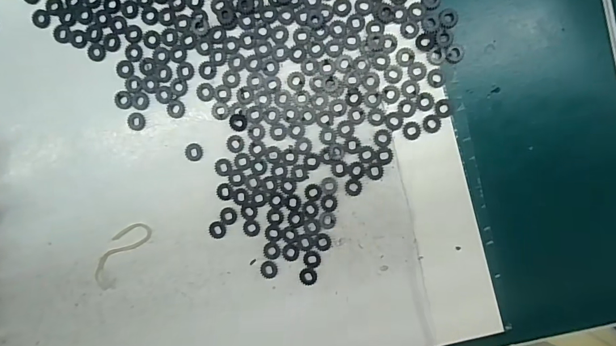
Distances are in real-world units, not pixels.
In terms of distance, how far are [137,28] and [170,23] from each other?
0.020m

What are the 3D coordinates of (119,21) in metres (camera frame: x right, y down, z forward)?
(-0.111, -0.089, 0.231)

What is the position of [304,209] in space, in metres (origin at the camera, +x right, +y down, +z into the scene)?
(-0.002, 0.022, 0.235)

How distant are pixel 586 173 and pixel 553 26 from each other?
0.086m

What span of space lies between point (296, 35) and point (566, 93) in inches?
6.19

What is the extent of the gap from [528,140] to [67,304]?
0.296m

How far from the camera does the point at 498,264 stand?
0.234 metres

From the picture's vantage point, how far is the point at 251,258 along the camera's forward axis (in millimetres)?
237

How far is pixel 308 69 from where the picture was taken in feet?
0.746

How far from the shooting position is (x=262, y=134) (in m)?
0.232

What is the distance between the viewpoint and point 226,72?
0.230 m

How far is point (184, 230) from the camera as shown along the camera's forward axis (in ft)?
0.787

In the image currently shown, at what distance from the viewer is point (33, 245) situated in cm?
24.3

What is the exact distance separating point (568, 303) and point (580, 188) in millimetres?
70

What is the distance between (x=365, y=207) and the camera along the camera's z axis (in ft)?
0.763

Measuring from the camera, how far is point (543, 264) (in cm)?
23.3

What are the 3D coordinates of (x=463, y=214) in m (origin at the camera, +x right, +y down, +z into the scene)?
(0.092, 0.025, 0.231)

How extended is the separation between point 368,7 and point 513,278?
0.181 metres
